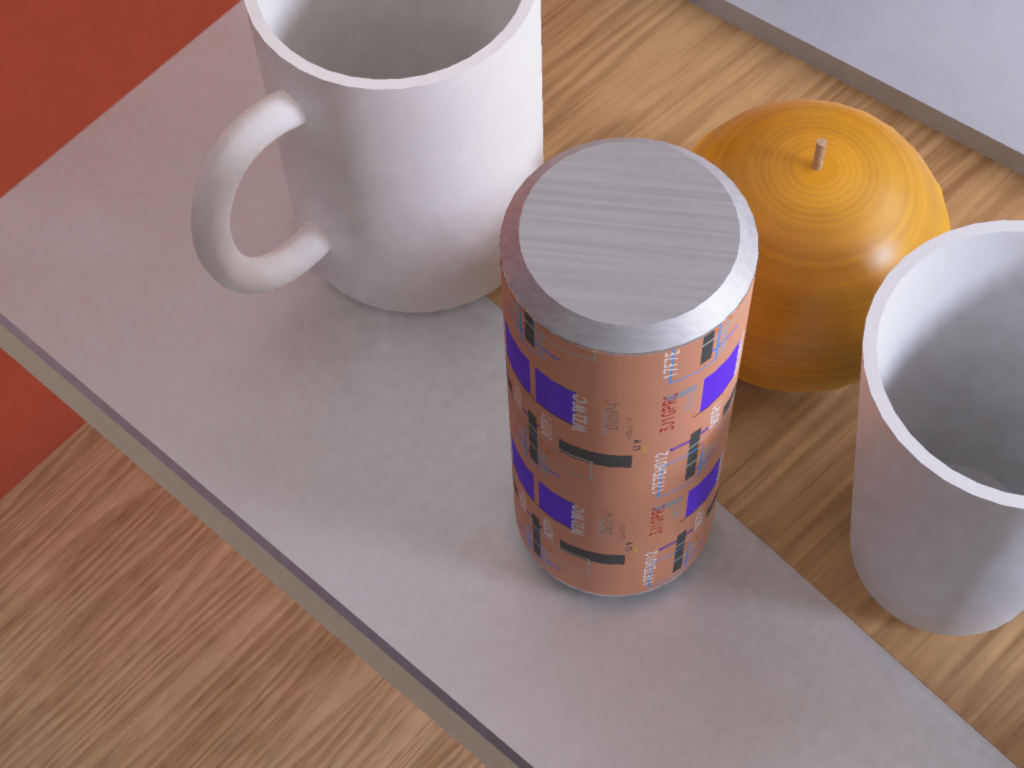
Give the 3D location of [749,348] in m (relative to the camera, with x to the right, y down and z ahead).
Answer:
(0.060, -0.009, 0.454)

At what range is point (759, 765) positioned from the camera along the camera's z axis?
0.45m

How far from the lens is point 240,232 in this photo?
527mm

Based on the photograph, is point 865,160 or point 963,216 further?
point 963,216

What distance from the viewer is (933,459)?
0.37 metres

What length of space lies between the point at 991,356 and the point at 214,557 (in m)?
0.92

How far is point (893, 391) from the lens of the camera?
43.7 centimetres

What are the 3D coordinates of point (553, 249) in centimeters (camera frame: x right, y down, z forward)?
(0.8, -2.7, 36.1)

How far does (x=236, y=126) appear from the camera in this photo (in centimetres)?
43.5

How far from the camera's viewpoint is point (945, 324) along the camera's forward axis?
42.7cm

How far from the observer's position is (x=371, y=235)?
47.9 centimetres

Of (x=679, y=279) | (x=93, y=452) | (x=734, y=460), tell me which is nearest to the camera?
(x=679, y=279)

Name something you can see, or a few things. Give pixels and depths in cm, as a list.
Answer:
- mug (383, 146): 44.2 cm

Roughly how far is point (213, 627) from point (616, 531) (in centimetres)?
87.6

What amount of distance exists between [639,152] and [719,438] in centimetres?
7.6

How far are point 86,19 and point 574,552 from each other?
2.398 ft

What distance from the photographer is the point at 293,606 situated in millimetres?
1266

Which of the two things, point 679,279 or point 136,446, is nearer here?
point 679,279
